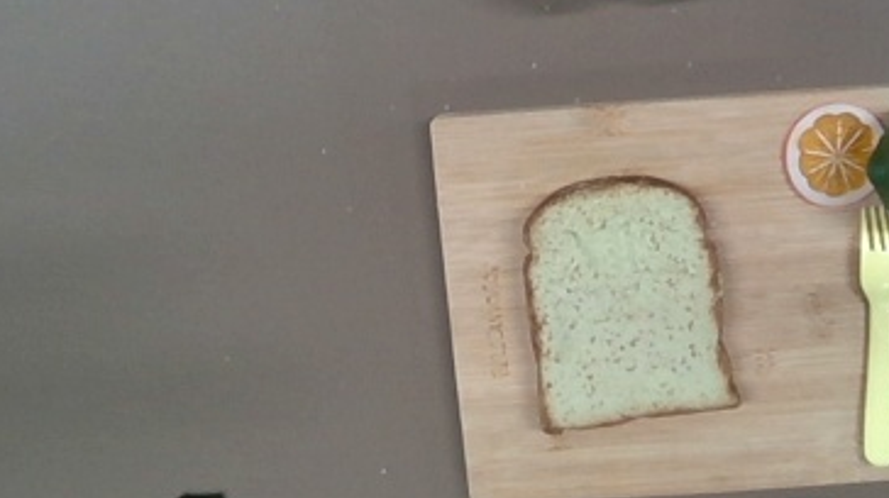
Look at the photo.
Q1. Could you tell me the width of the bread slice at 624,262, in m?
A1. 0.11m

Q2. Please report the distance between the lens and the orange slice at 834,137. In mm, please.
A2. 520mm

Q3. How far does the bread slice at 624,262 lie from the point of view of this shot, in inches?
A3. 21in

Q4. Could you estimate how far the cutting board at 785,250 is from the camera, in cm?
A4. 54cm

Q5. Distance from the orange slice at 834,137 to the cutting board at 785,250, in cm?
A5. 7cm

